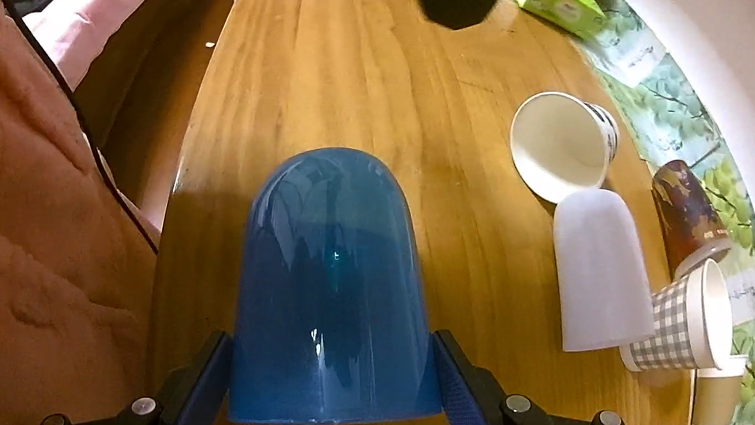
The width of the blue cup at <331, 328> is 0.06 m.
